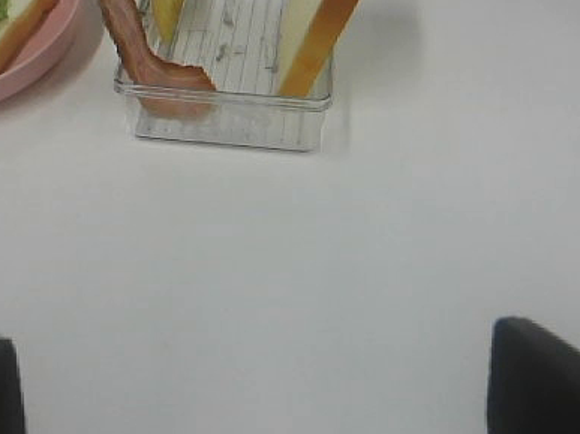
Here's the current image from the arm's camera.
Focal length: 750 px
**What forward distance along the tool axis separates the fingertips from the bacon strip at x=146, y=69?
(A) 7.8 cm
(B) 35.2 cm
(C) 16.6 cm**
B

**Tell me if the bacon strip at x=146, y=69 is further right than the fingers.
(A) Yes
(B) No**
B

